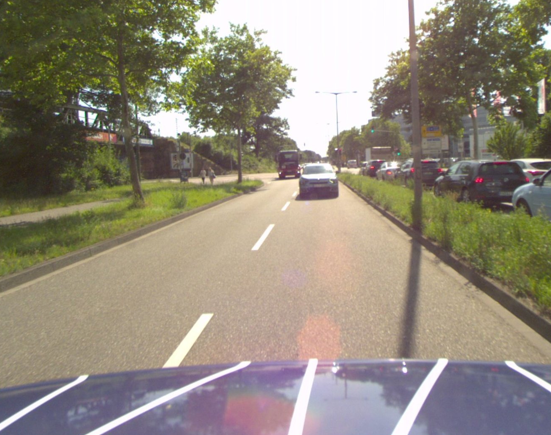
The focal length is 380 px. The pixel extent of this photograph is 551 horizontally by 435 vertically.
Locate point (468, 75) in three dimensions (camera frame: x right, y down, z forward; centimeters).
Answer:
(1276, -928, 2308)

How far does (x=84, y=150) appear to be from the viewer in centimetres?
2499

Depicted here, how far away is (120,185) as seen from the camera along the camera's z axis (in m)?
32.5

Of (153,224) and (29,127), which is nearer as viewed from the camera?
(153,224)

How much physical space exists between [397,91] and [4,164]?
33.8 metres

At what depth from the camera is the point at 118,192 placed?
27288 mm

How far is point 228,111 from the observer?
30.0 metres

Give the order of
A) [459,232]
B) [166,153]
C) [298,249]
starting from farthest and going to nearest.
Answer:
[166,153]
[298,249]
[459,232]

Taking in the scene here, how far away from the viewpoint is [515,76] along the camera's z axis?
2594cm

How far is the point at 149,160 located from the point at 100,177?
32628mm

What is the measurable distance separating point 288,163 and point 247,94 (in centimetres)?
1424

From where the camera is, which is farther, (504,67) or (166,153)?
(166,153)

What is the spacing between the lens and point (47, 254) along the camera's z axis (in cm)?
767

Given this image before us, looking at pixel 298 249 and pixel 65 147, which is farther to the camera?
pixel 65 147

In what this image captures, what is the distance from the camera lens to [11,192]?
2266 cm

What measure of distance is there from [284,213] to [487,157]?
49803 mm

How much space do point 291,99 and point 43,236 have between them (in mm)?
24410

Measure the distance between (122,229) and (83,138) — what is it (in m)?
20.3

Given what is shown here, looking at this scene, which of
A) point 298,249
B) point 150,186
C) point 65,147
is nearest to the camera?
point 298,249

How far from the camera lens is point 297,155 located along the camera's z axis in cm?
4334

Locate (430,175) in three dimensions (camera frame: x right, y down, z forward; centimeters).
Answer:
(732, -195, 1710)

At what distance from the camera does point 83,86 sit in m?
14.7

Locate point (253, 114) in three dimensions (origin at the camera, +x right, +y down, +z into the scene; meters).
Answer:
(-1.81, -9.04, 32.96)
